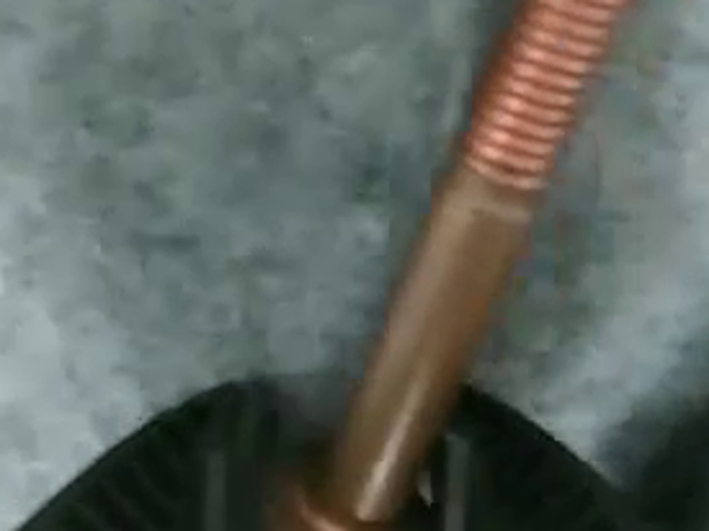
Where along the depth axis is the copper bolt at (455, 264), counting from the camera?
99 millimeters
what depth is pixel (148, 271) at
114 millimeters
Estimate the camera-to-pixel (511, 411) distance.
115 millimeters
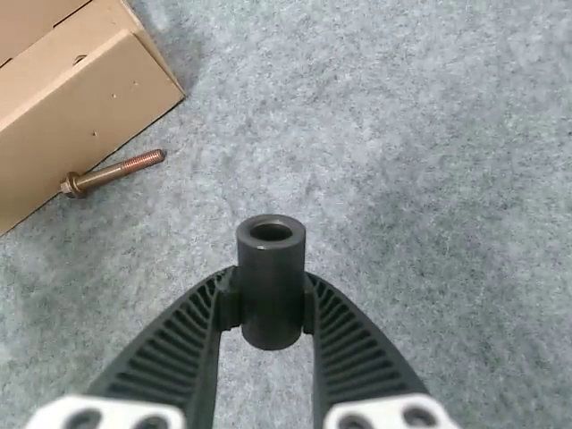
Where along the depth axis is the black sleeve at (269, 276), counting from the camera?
112 millimeters
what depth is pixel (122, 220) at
281 millimeters
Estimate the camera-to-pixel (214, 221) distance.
261 millimeters
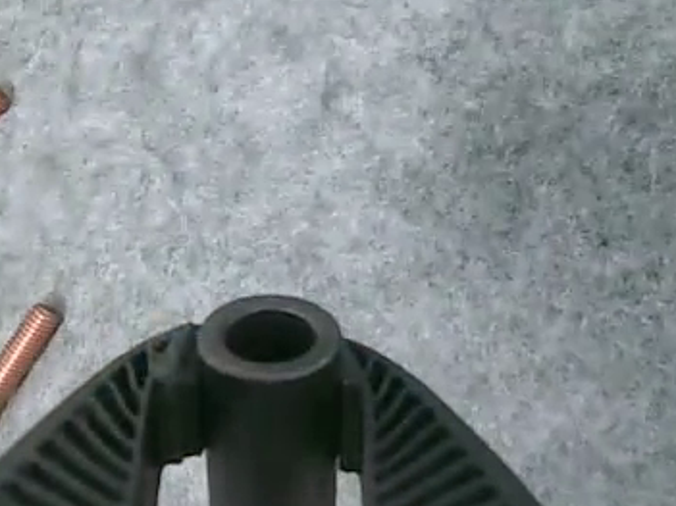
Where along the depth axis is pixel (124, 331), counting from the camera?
249 millimeters
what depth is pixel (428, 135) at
229 millimeters
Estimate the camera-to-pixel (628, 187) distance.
211 millimeters
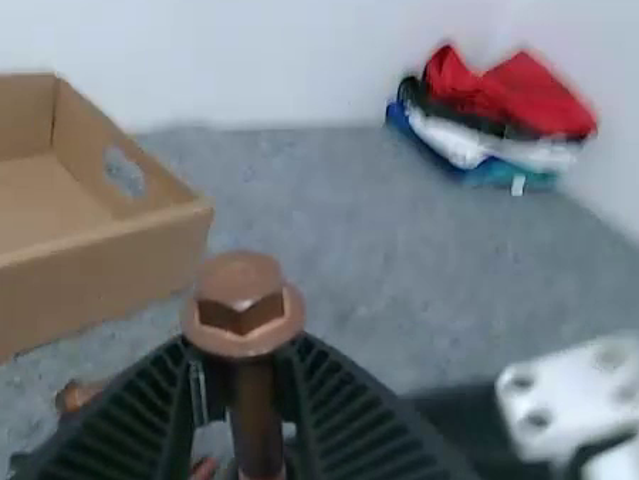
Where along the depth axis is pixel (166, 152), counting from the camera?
546 millimeters
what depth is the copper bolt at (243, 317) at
107 millimeters
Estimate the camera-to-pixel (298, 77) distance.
650 millimeters
